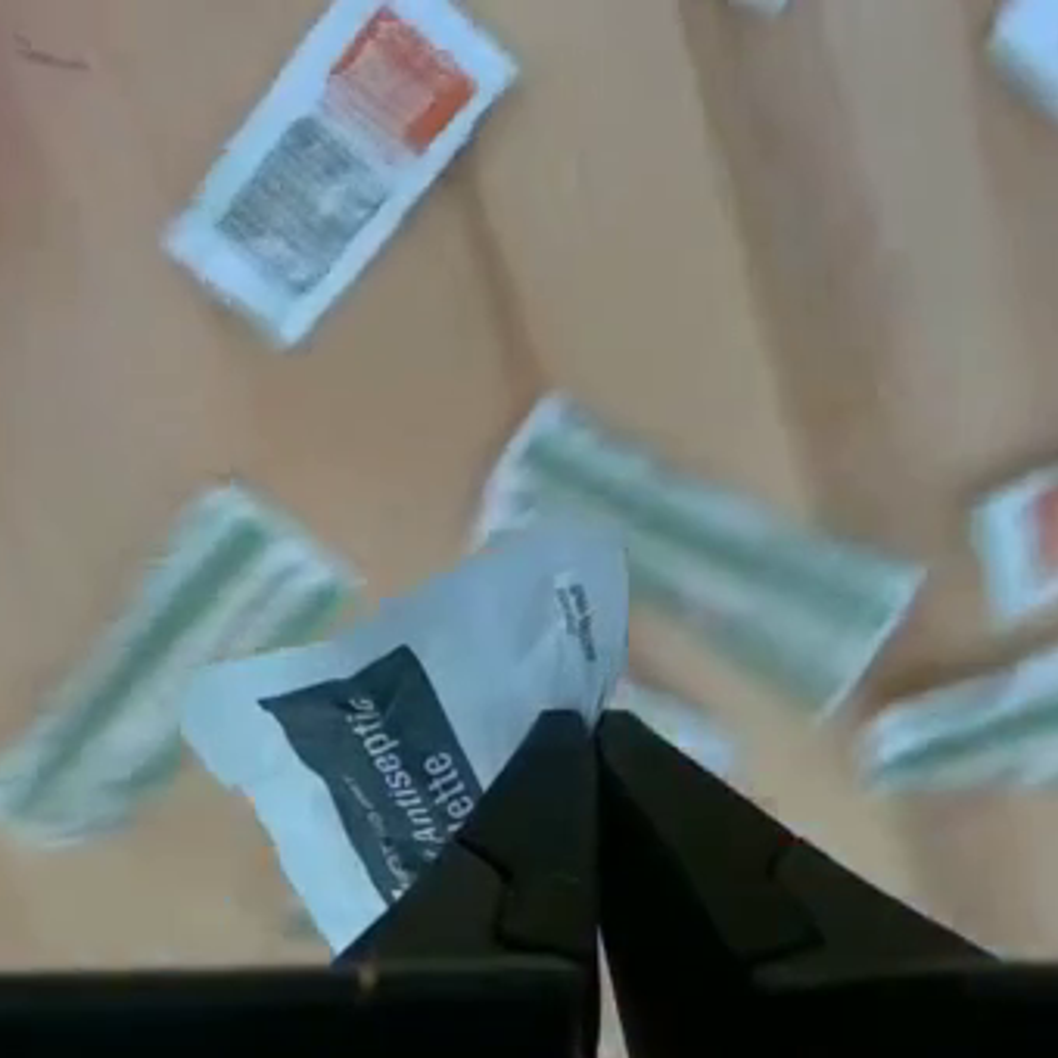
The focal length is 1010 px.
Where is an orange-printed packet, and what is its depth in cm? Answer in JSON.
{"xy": [350, 138], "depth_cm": 17.0}
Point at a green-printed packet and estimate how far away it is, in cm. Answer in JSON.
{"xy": [247, 589], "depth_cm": 19.7}
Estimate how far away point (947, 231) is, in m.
0.179
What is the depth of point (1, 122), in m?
0.169
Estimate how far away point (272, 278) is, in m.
0.178
